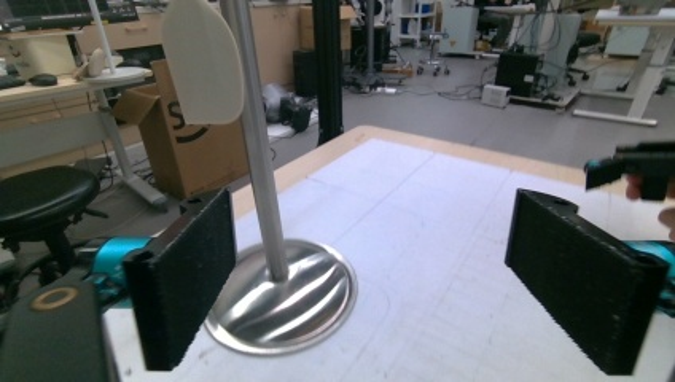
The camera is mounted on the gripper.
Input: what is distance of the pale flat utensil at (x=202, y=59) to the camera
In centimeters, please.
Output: It's about 19.3 cm away.
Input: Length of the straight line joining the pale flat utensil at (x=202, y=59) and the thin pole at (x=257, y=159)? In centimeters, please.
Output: roughly 9.0 cm
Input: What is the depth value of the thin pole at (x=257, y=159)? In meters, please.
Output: The depth is 0.267 m.
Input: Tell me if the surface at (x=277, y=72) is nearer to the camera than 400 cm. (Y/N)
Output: Y
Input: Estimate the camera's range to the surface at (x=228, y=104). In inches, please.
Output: 8.1 in or so.
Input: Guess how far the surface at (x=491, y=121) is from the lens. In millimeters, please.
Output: The surface at (x=491, y=121) sits about 2649 mm away.
